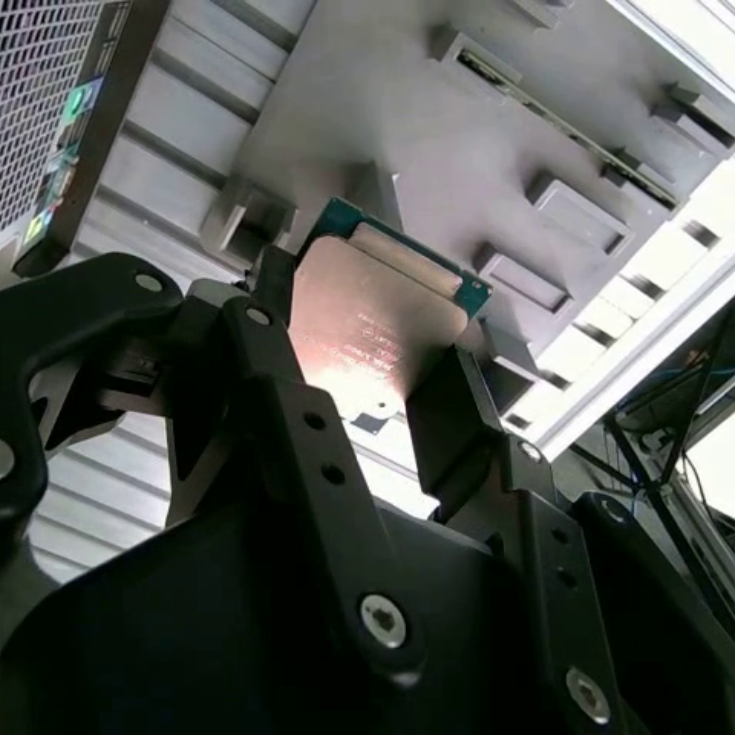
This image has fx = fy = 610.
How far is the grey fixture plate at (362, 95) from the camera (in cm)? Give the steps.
Real size: about 21.5 cm
Opposite edges: (298, 45), (653, 230)
Apparent size = sqrt((653 - 298)^2 + (230 - 45)^2) = 400 px
Depth = focal length * real size / apparent size = 610 * 21.5 / 400 = 32.8 cm
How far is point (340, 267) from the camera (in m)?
0.138
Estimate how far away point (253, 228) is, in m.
0.331
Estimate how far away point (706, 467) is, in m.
1.354
